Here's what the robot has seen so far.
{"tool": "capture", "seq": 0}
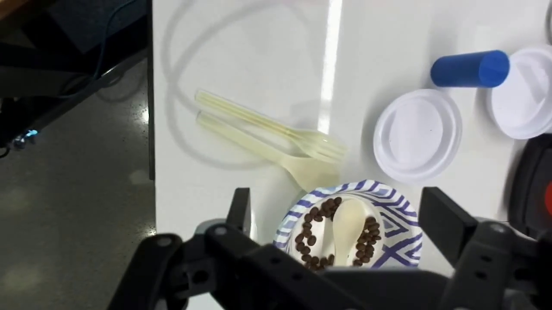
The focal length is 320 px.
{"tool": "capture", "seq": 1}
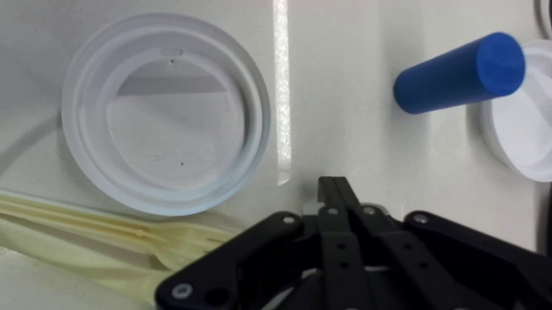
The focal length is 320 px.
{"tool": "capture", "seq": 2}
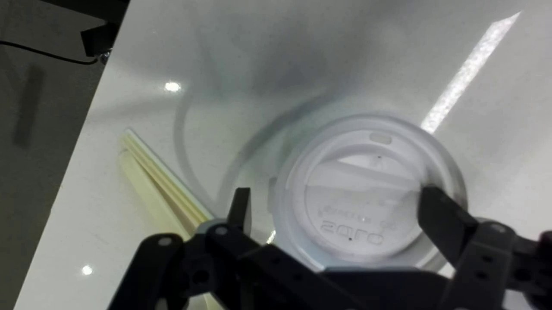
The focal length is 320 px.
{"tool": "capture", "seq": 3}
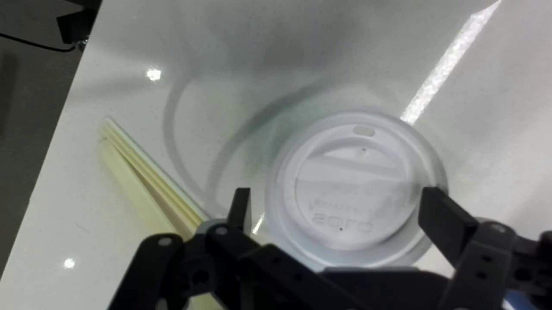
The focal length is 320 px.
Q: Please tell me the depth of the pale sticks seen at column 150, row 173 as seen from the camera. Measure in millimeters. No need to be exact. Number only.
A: 189
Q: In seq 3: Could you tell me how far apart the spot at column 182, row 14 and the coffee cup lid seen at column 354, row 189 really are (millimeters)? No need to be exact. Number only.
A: 130
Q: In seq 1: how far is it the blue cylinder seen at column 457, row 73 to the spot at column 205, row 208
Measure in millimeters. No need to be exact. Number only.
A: 141
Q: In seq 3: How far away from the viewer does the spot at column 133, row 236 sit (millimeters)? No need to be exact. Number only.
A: 203
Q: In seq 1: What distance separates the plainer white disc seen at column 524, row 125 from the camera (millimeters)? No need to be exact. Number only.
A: 221
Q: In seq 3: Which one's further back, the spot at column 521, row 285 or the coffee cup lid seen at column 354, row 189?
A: coffee cup lid seen at column 354, row 189
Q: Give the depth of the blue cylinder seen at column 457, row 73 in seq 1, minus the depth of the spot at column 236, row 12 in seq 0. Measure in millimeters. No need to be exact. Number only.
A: -117
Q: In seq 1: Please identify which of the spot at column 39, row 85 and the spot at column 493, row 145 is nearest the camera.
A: spot at column 39, row 85
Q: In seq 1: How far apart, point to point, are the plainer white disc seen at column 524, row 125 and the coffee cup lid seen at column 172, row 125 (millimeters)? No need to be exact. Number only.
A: 234
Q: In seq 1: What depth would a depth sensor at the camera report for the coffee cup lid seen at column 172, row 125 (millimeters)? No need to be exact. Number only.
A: 165
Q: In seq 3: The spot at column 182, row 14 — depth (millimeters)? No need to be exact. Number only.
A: 166
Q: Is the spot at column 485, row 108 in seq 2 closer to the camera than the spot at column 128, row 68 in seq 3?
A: Yes.
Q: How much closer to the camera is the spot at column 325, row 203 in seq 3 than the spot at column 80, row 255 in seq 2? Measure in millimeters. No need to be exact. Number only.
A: 37
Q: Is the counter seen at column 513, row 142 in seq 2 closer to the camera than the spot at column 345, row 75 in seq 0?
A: Yes.
